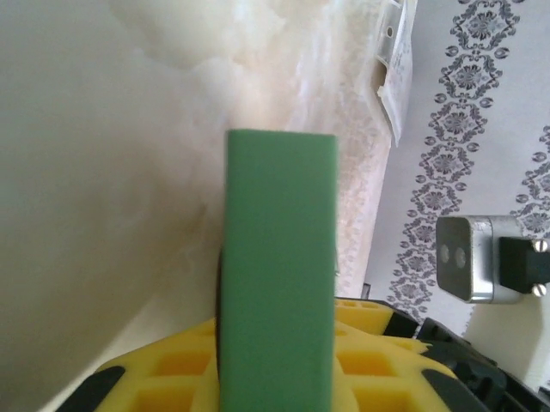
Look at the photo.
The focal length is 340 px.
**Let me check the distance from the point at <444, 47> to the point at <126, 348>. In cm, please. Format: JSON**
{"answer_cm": 50.0}

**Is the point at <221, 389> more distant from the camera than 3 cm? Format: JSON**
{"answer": true}

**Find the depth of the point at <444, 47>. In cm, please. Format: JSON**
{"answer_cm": 43.6}

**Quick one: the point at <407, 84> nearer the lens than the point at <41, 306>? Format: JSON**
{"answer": false}

